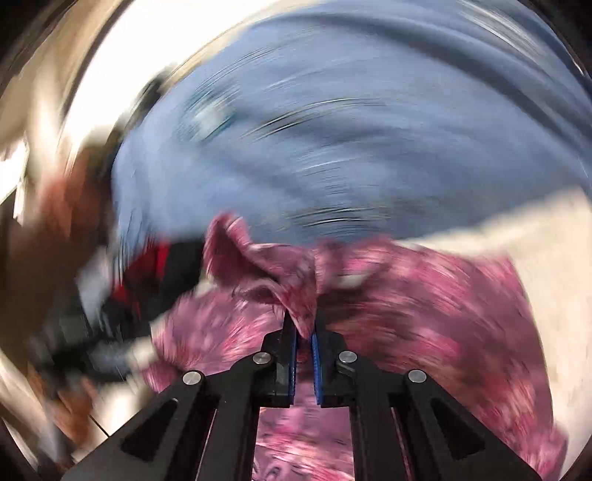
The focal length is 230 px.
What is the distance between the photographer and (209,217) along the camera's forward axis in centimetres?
40.0

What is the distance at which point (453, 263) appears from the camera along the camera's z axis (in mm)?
212

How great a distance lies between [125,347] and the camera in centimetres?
34.9

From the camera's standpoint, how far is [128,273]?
0.401 m

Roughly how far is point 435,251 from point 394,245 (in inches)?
2.09

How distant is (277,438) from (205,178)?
405 mm

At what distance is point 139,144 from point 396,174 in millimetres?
581

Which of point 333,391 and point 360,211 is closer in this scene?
point 333,391

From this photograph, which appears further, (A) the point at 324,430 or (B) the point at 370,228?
(B) the point at 370,228

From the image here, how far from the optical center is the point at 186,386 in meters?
0.060

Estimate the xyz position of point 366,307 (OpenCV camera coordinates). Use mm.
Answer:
(70, 56, 227)

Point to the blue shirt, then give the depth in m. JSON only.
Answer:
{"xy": [333, 148], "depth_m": 0.281}

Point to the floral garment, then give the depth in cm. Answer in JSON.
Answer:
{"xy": [426, 296], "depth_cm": 20.6}

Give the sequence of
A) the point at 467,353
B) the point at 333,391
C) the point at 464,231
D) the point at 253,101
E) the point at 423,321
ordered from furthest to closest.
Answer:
the point at 253,101 → the point at 464,231 → the point at 423,321 → the point at 467,353 → the point at 333,391

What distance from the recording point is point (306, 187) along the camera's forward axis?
31.6cm

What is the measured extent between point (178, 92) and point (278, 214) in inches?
14.09

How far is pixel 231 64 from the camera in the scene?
0.925 feet

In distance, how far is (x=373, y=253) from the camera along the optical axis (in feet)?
0.872

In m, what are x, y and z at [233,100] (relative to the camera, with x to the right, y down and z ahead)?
(-0.110, -0.254, 0.305)
